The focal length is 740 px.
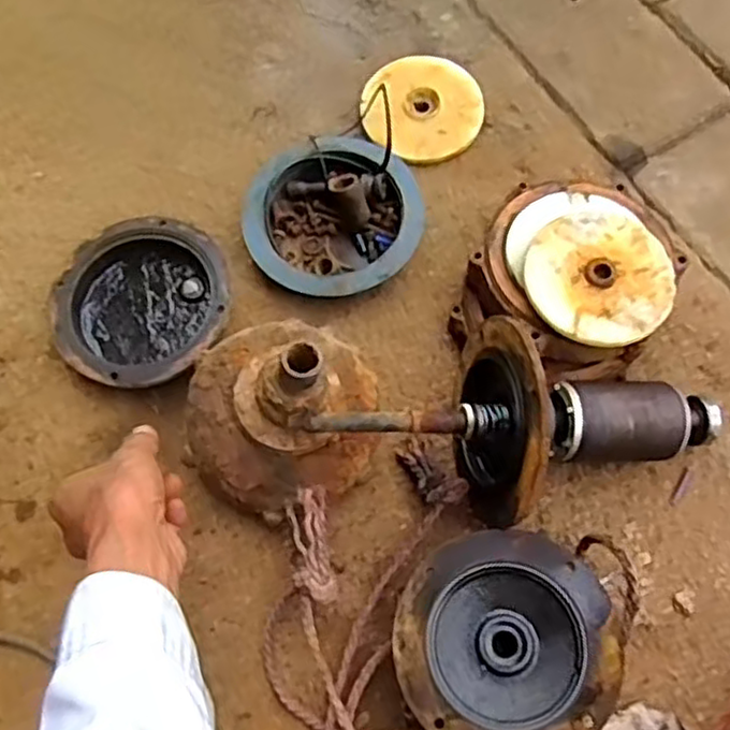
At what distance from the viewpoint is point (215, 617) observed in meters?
0.562

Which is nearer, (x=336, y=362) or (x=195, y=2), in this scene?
(x=336, y=362)

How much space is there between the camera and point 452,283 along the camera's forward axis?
639mm

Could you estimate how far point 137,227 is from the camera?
64.1 cm

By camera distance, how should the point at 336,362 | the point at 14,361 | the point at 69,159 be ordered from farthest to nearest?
the point at 69,159, the point at 14,361, the point at 336,362

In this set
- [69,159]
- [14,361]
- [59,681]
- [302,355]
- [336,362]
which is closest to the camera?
[59,681]

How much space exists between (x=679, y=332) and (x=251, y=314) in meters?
0.361

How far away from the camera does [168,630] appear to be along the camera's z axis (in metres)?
0.369

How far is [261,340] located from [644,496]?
1.051 ft

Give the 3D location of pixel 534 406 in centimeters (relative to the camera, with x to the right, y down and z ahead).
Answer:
(10.7, 2.6, 46.6)

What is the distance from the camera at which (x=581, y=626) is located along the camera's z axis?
1.591 feet

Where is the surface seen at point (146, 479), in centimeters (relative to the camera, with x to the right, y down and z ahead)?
(-13.1, 6.9, 44.4)

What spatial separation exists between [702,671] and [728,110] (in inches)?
19.58

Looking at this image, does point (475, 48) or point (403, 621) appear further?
point (475, 48)

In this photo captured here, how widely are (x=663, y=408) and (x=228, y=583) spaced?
1.150 ft

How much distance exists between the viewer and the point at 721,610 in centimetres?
54.1

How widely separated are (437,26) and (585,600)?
1.832ft

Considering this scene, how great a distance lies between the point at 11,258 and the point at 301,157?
0.919ft

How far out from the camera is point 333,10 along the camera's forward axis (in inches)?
29.72

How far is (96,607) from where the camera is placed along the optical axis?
369mm

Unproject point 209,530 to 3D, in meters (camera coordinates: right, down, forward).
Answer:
(-0.122, 0.131, 0.582)

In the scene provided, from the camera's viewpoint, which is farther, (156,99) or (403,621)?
(156,99)

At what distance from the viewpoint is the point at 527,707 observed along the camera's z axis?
1.596 ft
